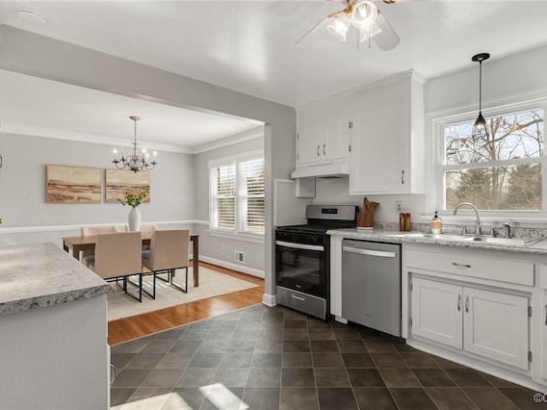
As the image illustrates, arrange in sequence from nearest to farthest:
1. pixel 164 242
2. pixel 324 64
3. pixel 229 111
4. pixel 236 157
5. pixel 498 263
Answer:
1. pixel 498 263
2. pixel 324 64
3. pixel 229 111
4. pixel 164 242
5. pixel 236 157

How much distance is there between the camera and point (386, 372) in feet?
7.11

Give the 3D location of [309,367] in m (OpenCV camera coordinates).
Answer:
(0.27, 1.20, 2.27)

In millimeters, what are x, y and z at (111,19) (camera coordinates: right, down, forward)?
(-1078, -1235, 2112)

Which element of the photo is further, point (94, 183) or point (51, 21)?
point (94, 183)

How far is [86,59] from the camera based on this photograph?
247 centimetres

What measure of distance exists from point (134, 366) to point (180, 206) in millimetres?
4685

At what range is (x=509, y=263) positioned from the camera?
1983 mm

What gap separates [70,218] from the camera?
5.45 metres

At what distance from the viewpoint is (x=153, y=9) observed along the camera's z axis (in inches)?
78.2

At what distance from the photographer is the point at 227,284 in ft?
15.3

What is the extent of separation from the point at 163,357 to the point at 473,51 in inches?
137

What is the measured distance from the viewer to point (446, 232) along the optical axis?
284 cm

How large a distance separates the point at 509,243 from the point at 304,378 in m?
1.68

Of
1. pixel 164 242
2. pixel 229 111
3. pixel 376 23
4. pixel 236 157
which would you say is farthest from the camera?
pixel 236 157

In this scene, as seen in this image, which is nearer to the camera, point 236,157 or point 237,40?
point 237,40

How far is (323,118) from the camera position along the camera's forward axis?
3625mm

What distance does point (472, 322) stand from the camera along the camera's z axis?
7.11 ft

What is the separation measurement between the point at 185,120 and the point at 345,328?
3.58 m

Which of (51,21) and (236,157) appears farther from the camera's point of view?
(236,157)

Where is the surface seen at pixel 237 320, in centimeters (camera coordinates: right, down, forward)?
(-37, 119, 321)

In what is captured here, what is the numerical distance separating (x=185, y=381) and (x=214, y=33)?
2.45m

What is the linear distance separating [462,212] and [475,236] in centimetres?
31
